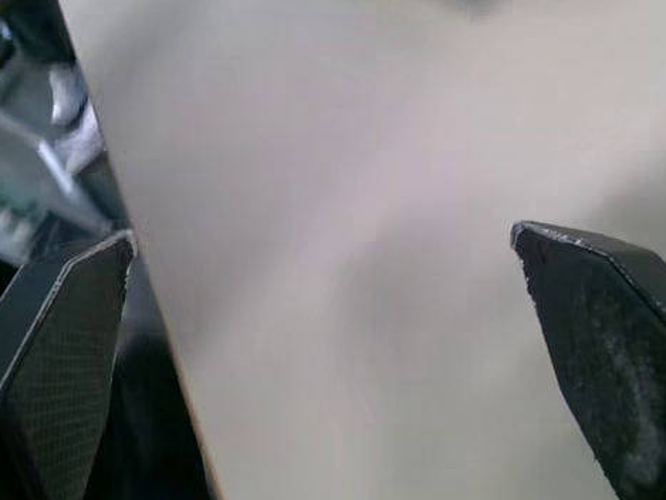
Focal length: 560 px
Question: Depth estimate for the spot at (587, 272), please. No need to be exact.
Answer: 8 centimeters

Question: Please report the distance between the lens and the spot at (205, 409). No need to be exact.
Answer: 19 centimeters

Question: Find the distance between the spot at (632, 414) and the spot at (4, 401). No need to be exact.
Answer: 7 centimeters

